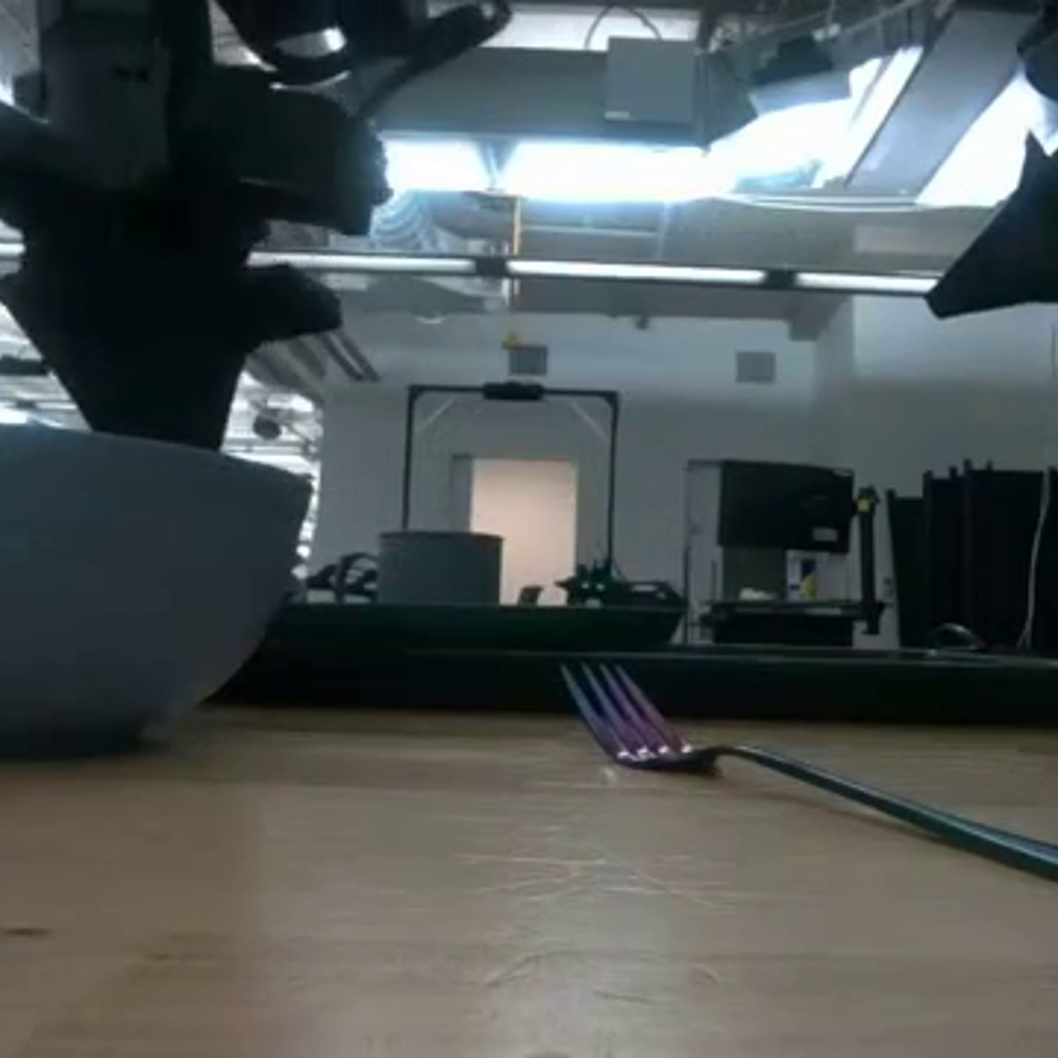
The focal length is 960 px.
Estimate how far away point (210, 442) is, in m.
0.340
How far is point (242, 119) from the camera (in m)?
0.301
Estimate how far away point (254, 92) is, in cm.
30.0
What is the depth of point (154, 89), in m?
0.307
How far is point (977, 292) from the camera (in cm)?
41.7
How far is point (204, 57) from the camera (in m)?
0.335
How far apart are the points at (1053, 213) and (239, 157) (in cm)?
31.7
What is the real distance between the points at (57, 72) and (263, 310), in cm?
9.6
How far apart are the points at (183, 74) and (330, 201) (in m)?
0.068
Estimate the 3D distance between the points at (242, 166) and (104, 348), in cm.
7.5
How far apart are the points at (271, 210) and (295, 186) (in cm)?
5.0
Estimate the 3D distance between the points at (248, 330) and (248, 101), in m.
0.081
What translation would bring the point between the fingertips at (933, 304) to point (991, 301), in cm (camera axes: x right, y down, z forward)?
2.2, 0.1, -1.2
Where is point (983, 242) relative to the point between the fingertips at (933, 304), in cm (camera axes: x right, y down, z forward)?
1.3, -2.1, -2.4
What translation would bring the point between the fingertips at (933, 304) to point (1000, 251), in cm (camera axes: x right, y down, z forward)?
1.8, -1.6, -2.9
